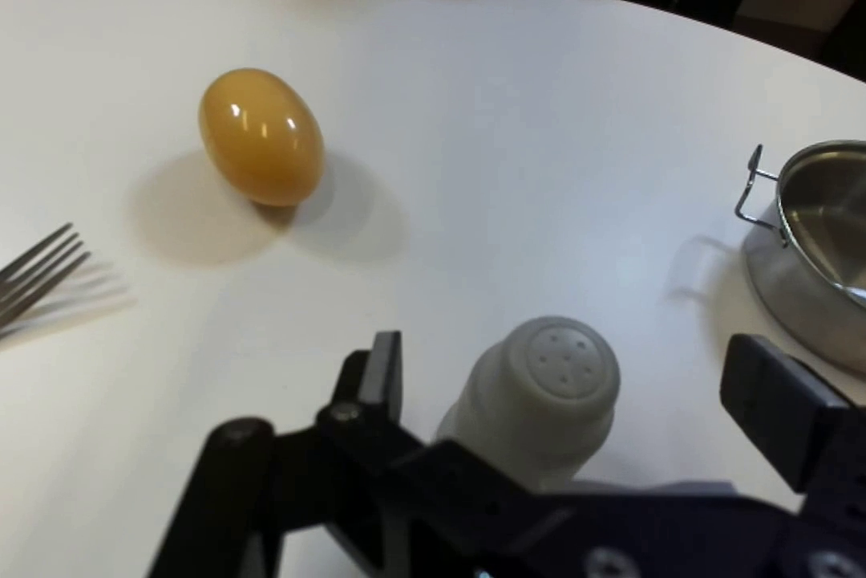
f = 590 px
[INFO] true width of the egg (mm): 56
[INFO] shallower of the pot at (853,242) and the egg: egg
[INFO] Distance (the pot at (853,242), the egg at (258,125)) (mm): 258
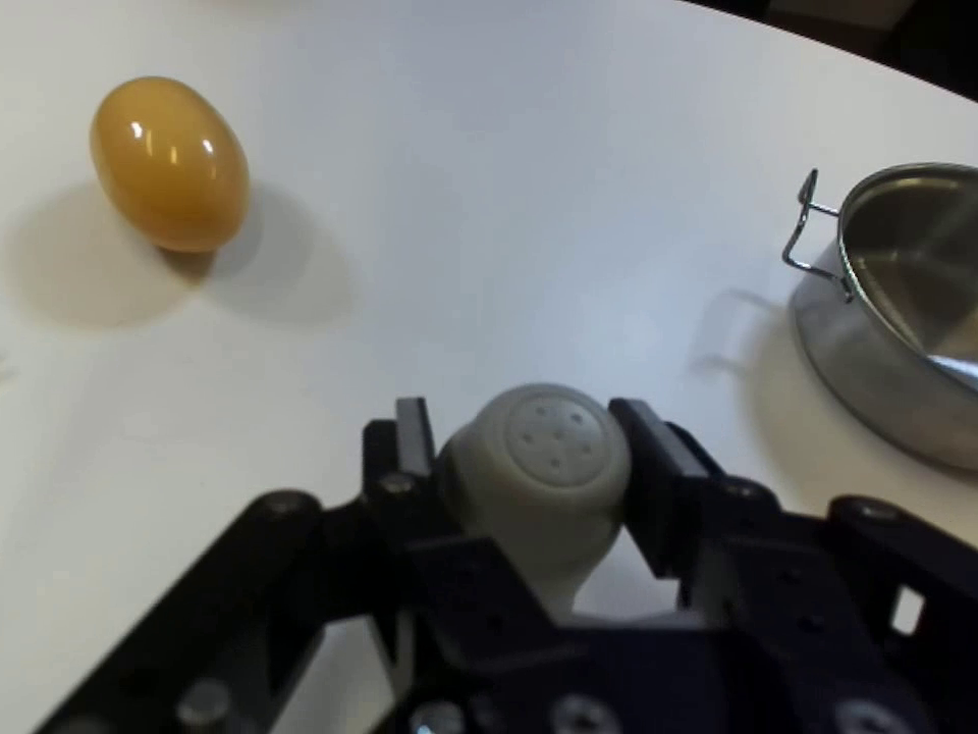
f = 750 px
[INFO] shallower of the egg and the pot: egg
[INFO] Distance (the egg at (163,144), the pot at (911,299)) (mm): 250
